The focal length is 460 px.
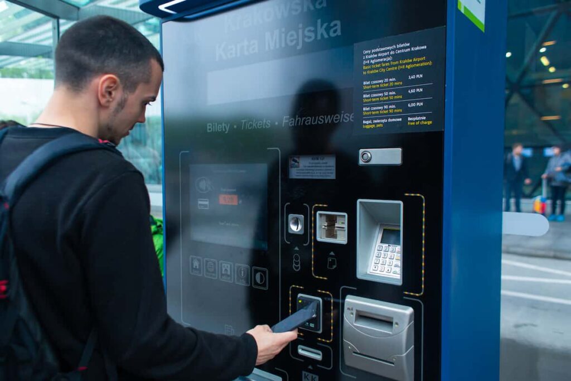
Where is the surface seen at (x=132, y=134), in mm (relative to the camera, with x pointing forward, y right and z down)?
(9906, -3317, -1213)

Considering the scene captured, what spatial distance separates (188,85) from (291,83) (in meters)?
0.59

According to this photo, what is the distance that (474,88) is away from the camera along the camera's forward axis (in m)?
1.43

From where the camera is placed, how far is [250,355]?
1.29 metres

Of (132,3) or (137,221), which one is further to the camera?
(132,3)

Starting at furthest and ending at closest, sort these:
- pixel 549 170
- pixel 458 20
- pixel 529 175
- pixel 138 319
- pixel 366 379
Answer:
pixel 529 175
pixel 549 170
pixel 366 379
pixel 458 20
pixel 138 319

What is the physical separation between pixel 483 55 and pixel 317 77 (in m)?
0.55

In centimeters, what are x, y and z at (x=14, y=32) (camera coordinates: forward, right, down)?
(408, -243, -142)

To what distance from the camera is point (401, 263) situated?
140 cm

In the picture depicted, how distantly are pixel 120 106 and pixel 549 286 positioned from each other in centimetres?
489

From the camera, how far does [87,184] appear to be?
96 centimetres

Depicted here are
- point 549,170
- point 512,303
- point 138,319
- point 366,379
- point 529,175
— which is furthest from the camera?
point 529,175

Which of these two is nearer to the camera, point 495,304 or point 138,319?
point 138,319

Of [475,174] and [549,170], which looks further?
[549,170]

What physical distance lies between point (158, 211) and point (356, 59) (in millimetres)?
8134

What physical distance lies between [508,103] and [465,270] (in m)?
10.8

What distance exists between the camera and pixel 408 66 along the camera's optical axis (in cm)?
137

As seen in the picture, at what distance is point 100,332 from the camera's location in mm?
1031

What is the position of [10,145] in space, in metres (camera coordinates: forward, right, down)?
(1.04, -0.63, -0.10)

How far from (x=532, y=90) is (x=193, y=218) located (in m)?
10.5

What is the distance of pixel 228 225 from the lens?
1.94 metres

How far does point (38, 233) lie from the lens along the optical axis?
37.4 inches

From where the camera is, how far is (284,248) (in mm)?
1718
